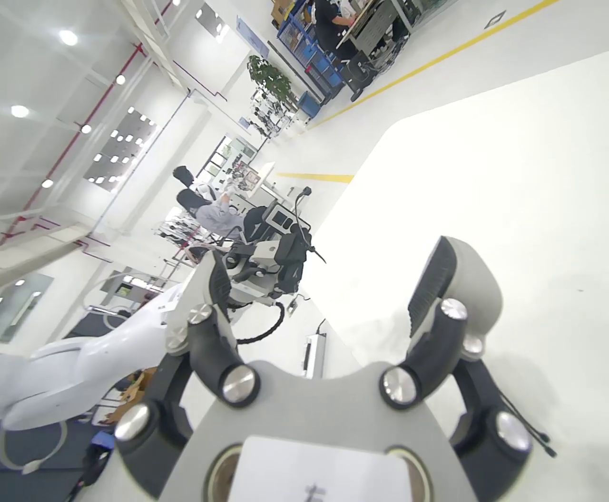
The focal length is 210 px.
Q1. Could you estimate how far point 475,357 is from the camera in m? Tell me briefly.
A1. Relative to the camera, point 475,357 sits at a depth of 0.07 m.

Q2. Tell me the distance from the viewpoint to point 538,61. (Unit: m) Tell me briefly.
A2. Point 538,61 sits 1.27 m from the camera.

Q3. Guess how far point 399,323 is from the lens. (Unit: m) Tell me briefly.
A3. The distance between the lens and point 399,323 is 0.32 m.

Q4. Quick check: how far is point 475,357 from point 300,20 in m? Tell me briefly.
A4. Going straight from point 475,357 to point 300,20 covers 5.36 m.

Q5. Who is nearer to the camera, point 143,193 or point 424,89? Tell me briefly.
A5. Depth-wise, of point 143,193 and point 424,89, the nearer is point 424,89.

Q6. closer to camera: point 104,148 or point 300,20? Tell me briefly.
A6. Of point 300,20 and point 104,148, the one nearer the lens is point 300,20.

